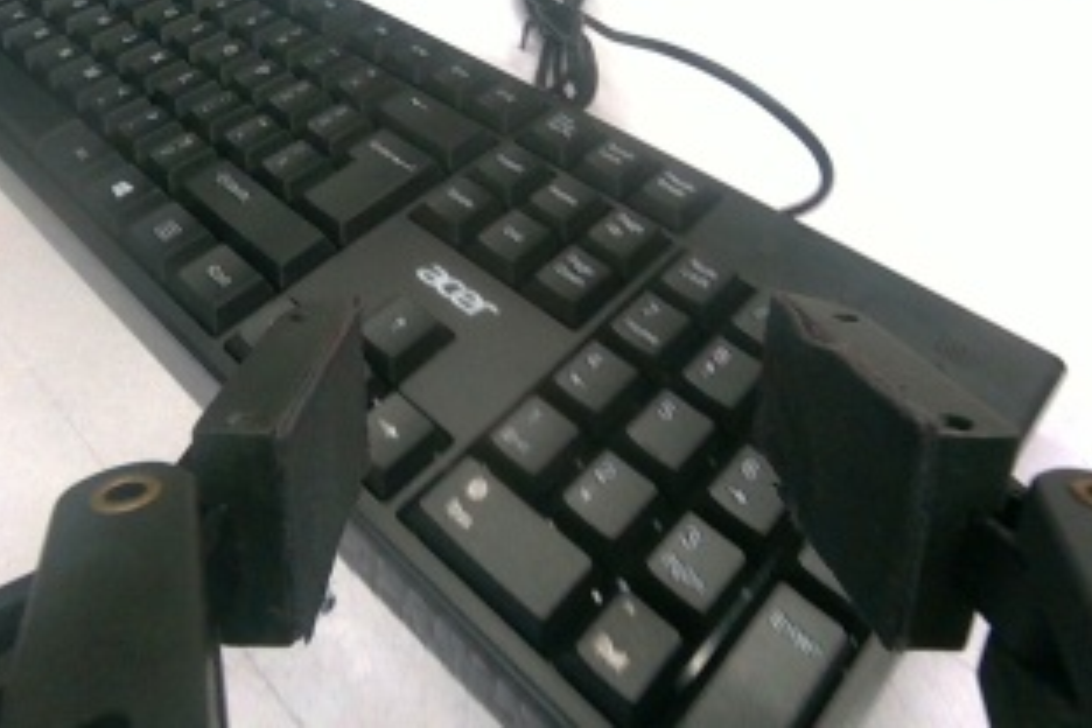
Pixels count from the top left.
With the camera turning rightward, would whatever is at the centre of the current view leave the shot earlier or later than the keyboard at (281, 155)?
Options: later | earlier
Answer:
later
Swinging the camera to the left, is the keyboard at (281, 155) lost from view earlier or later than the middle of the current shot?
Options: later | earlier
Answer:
later
